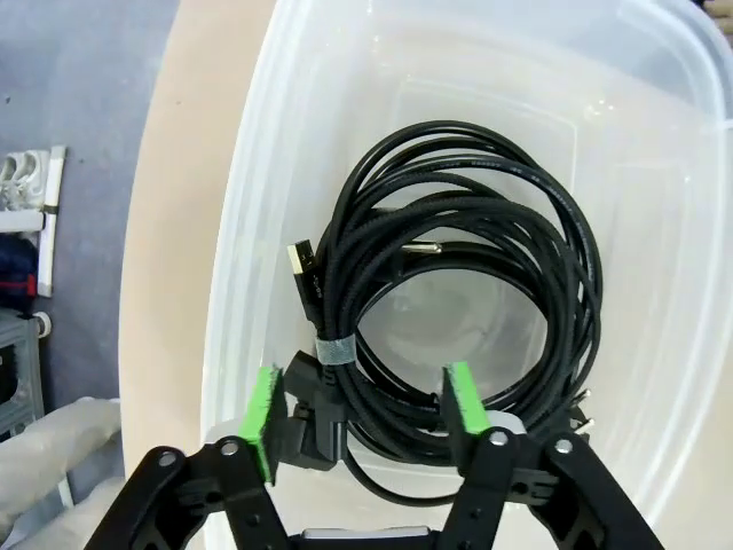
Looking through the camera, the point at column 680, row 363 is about 15.2 cm away.
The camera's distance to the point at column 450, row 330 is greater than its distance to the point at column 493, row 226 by 5.3 cm.
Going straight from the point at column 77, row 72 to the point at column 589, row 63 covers 151.9 cm.
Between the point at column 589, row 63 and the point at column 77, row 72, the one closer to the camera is the point at column 589, row 63.
